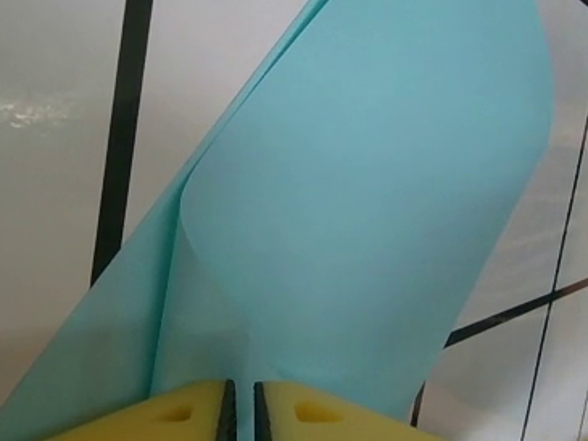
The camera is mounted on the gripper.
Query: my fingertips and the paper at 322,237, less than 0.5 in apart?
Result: no
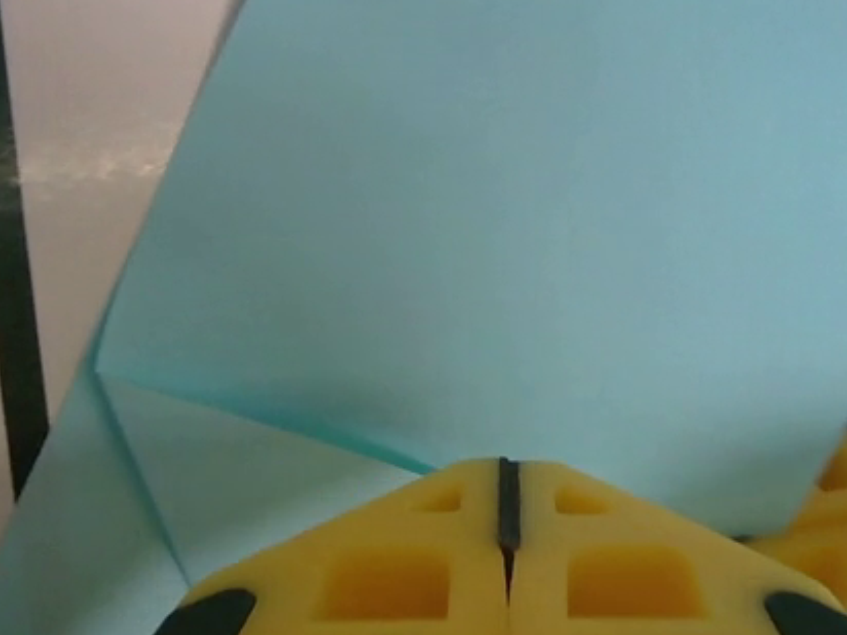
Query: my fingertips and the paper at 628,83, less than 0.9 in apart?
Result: no
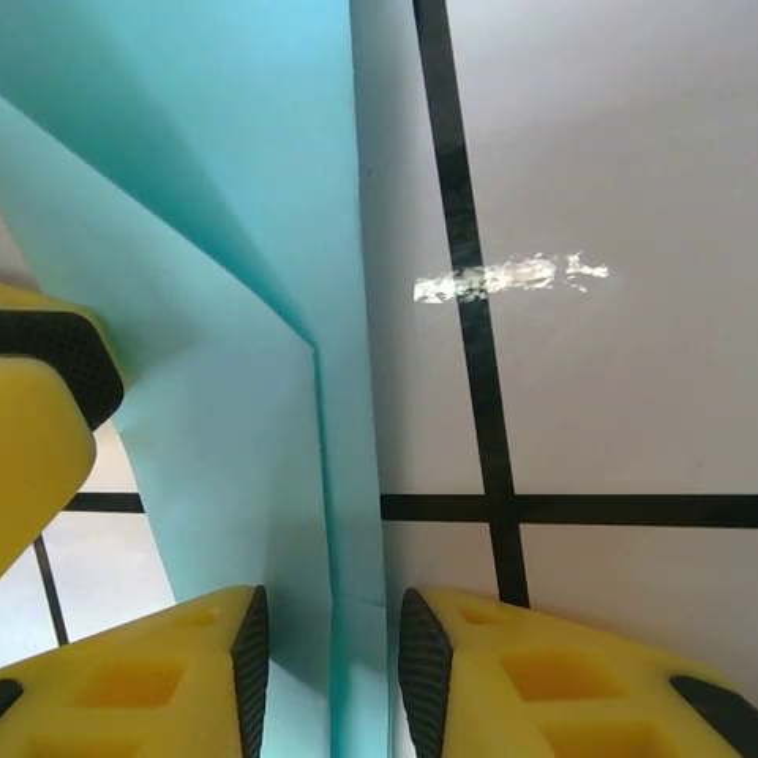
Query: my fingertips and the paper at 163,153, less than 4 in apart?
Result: yes
